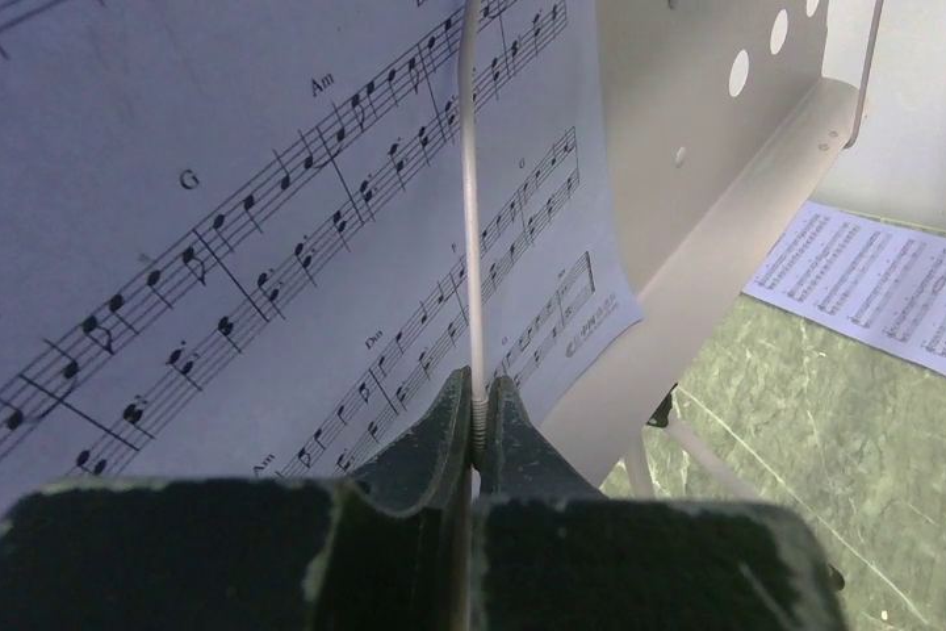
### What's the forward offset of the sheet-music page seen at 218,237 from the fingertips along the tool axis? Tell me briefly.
Still 9mm.

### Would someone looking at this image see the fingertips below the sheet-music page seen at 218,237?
Yes.

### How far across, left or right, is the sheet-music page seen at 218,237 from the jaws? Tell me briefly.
57mm to the left, more or less.

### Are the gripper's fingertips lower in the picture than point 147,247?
Yes.

